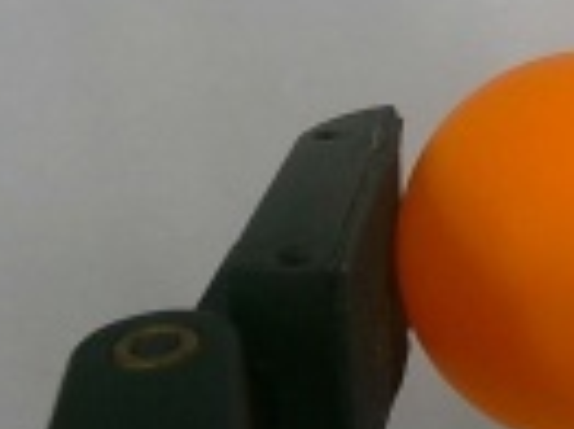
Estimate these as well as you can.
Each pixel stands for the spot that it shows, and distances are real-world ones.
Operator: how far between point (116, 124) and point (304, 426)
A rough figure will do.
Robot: Approximately 12 cm.
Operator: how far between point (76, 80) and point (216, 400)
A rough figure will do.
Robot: Approximately 14 cm.
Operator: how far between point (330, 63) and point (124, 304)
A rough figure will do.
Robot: Approximately 6 cm.
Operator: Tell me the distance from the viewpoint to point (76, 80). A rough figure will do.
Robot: Somewhere near 20 cm.
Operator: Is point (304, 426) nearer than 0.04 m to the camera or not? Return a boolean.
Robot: false
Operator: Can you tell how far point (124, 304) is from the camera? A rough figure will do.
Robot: Roughly 19 cm.
